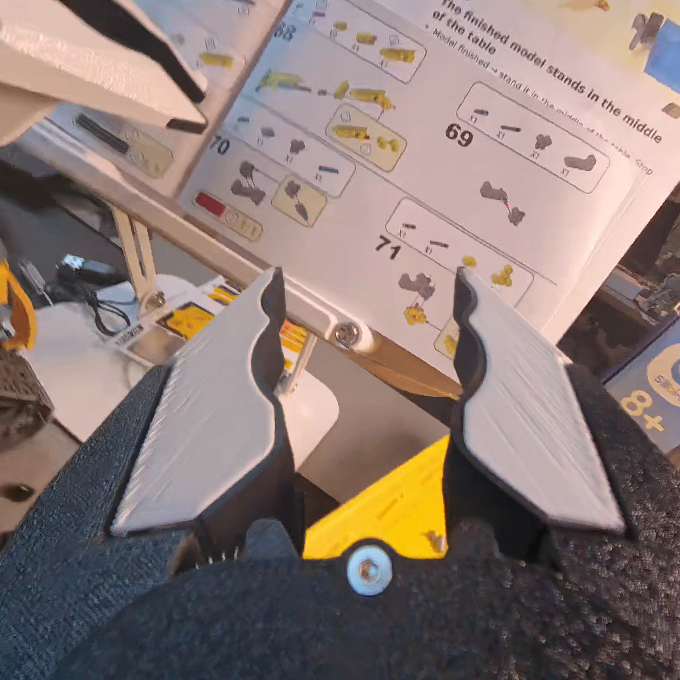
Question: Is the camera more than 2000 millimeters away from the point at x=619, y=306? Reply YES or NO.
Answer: NO

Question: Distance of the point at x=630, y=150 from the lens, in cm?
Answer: 16.8

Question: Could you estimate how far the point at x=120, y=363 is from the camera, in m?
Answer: 0.319

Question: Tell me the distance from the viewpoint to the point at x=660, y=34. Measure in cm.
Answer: 16.0

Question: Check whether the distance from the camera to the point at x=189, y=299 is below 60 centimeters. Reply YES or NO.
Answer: YES

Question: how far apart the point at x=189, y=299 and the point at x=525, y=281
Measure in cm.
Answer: 30.8

